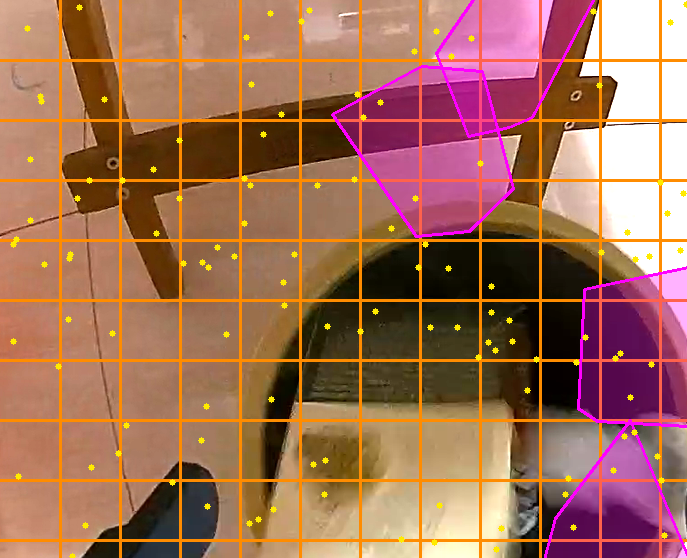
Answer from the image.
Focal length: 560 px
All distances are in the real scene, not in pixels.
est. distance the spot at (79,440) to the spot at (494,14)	636 millimeters.
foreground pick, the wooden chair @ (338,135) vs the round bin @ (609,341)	The round bin.
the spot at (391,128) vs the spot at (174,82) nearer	The spot at (391,128).
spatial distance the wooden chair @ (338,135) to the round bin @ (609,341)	220 millimeters.
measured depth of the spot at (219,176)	378 millimeters.
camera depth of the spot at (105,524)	443 millimeters.
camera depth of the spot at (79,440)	460 millimeters.
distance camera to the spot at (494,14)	593 millimeters.
